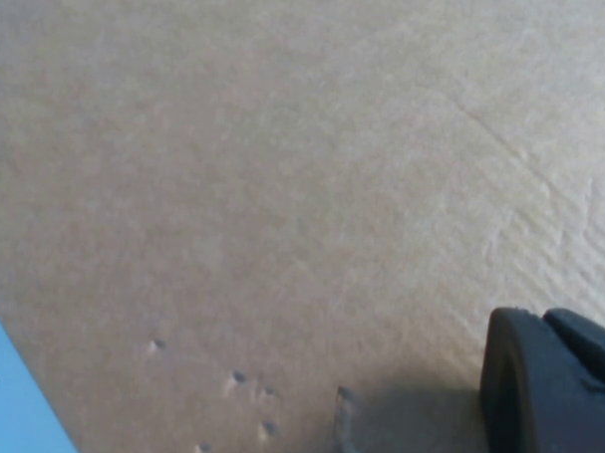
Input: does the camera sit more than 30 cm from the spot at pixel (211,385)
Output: No
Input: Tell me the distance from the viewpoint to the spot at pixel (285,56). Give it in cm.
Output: Roughly 16.4 cm.
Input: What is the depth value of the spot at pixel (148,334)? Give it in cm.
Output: That's 12.6 cm.
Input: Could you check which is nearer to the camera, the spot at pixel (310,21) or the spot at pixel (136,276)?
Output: The spot at pixel (136,276) is the nearer one.
